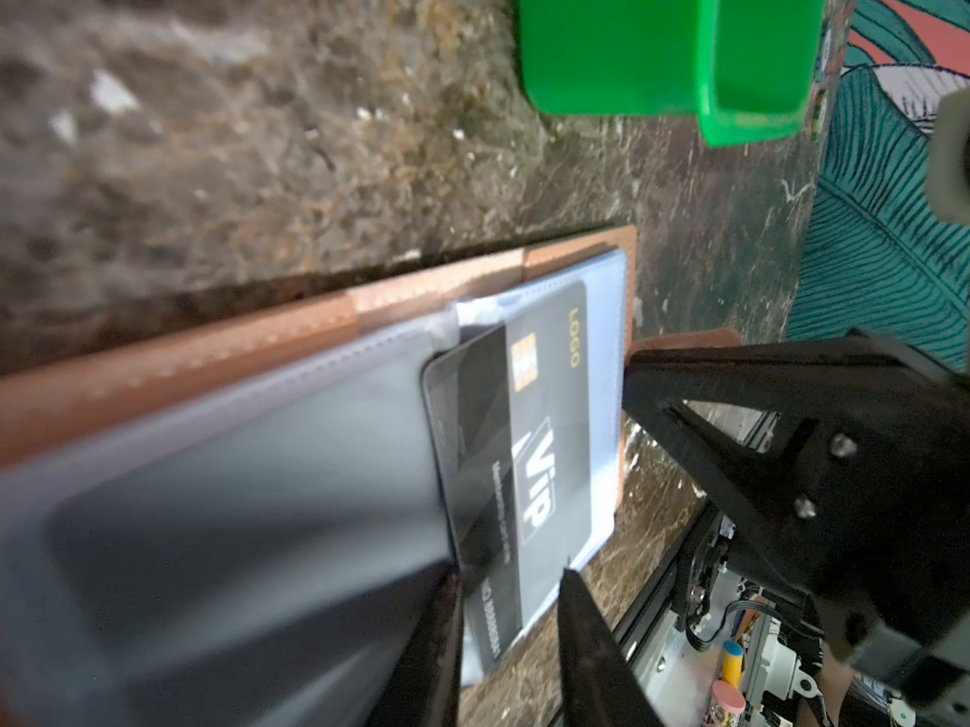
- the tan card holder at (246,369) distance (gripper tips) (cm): 7
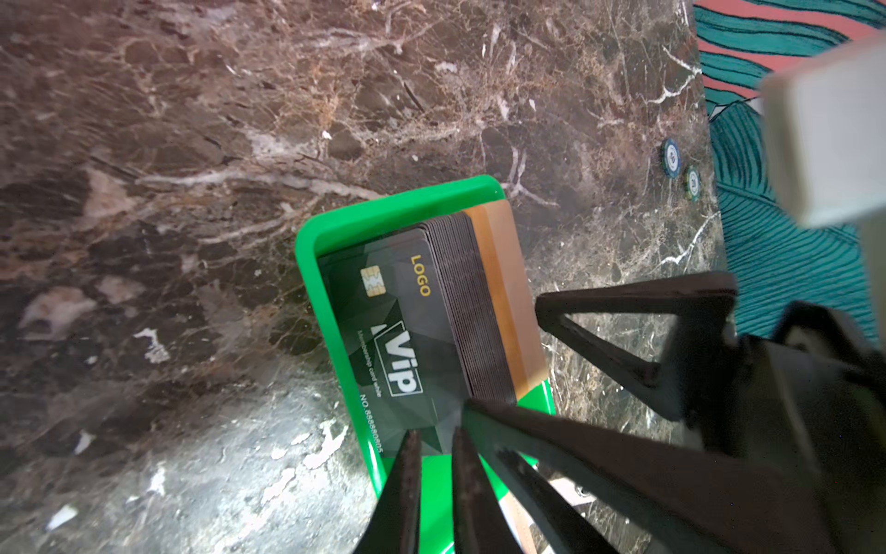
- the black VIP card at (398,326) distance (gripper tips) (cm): 5
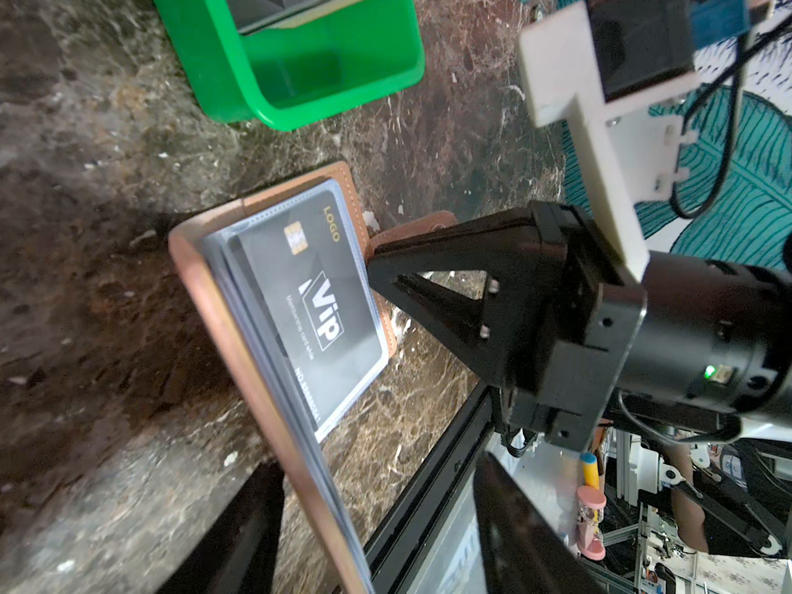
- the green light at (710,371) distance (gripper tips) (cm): 13
